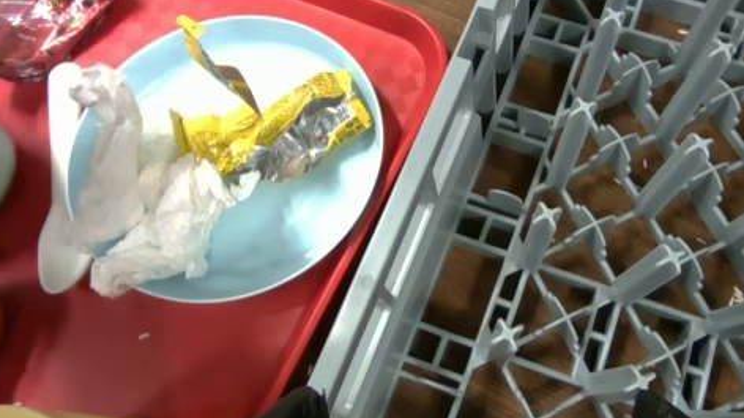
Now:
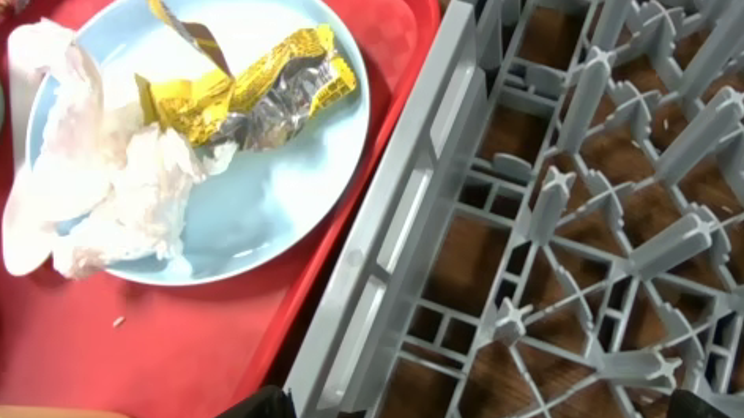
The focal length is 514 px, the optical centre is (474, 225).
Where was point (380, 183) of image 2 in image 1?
[390, 214]
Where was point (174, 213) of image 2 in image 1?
[201, 236]
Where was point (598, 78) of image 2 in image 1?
[581, 124]
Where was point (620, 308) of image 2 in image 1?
[604, 331]
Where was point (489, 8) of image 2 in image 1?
[485, 61]
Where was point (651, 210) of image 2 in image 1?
[632, 241]
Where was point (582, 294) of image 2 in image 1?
[568, 317]
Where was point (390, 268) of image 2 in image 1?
[395, 293]
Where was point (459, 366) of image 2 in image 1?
[455, 385]
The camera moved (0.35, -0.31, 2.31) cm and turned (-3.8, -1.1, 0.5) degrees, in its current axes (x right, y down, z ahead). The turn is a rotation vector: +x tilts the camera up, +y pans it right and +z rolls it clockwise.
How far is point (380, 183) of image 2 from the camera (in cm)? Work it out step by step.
Same point in image 1: (390, 214)
Lens distortion: small
With the camera's turn undone = (390, 214) rotated by (3.8, 1.1, -0.5) degrees = (400, 181)
Shift in x = 400 − 380 = 20 px
Pixels from centre = 400 − 474 = -74 px
Depth = (focal length × move right − pixels from centre × move ahead) / shift = (514 × 0.35 − (-74) × 2.31) / 20 = (179.9 − (-170.94)) / 20 = 350.84 / 20 = 17.5 cm
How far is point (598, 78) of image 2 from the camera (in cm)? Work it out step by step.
Same point in image 1: (581, 124)
Lens distortion: small
With the camera's turn undone = (581, 124) rotated by (3.8, 1.1, -0.5) degrees = (592, 87)
Shift in y = 87 − 78 = 9 px, too small to triangulate
Depth by eye ≈ 20.5 cm
